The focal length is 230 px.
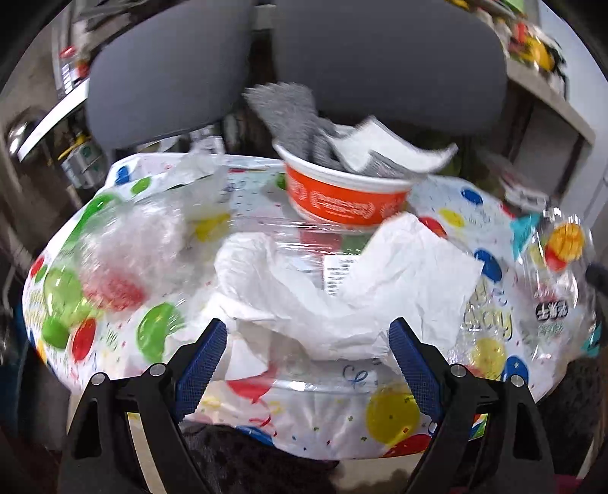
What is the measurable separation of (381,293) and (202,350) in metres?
0.122

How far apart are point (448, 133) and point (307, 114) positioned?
0.278 metres

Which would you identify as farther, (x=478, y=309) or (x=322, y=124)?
(x=322, y=124)

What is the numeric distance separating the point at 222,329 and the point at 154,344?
3.66 inches

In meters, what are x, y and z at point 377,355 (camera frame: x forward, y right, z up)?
(0.130, 0.043, -0.058)

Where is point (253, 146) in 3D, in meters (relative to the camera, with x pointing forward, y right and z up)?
(0.867, -0.218, 0.467)

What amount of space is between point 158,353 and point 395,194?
22.0cm

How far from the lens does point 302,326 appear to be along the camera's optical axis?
0.129 meters

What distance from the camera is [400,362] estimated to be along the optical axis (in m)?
0.090

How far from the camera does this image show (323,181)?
0.168 meters

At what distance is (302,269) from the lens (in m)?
0.191

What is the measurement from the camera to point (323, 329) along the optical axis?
0.428 ft

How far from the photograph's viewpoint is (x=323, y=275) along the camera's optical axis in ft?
0.560

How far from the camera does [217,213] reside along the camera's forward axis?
0.231 m

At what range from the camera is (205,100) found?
0.274 metres

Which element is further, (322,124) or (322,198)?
(322,124)

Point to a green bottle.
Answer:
[65, 300]

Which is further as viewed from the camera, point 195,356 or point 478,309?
point 478,309
